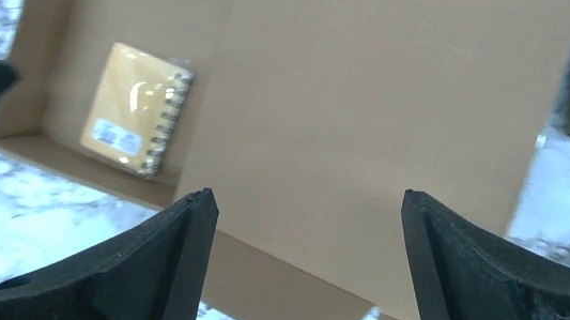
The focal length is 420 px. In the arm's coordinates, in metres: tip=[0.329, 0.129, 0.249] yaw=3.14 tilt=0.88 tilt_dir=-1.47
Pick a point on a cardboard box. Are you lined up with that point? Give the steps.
Cardboard box: at (387, 55)
Going straight down, the gripper lands at: (344, 175)
Gap right in the picture ≈ 0.032 m
Gap up in the picture ≈ 0.084 m
Picture right, in the arm's axes = (cos(yaw), sin(yaw)) = (cos(3.14), sin(3.14)) = (-1.000, 0.002)
Picture up, in the arm's axes = (-sin(yaw), cos(yaw)) = (-0.002, -1.000)
Move = gap right * picture right + gap up * picture up = 0.032 * (-1.000, 0.002) + 0.084 * (-0.002, -1.000) = (-0.032, -0.084) m
Target = tip + move = (0.329, 0.129) + (-0.032, -0.084) = (0.297, 0.045) m
Length of the move = sqrt((-0.032)^2 + (-0.084)^2) = 0.090 m
Lined up (within 0.02 m)? 0.090 >= 0.02, so no
